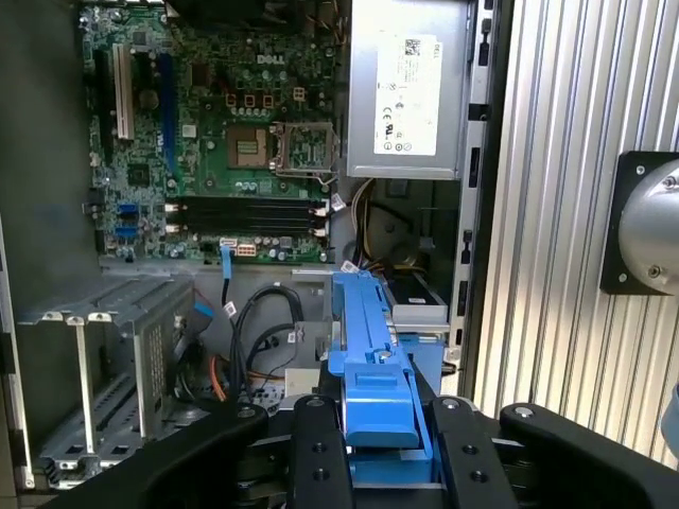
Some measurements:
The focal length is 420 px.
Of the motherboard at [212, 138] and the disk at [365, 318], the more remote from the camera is the motherboard.
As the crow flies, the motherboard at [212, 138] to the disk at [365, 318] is 313 mm.
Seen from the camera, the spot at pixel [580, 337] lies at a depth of 490 mm.
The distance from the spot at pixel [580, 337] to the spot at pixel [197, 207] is 457 mm.
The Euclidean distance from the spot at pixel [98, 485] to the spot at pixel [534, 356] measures 502 mm.
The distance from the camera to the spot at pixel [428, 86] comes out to 281 mm.
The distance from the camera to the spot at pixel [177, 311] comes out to 407 mm.
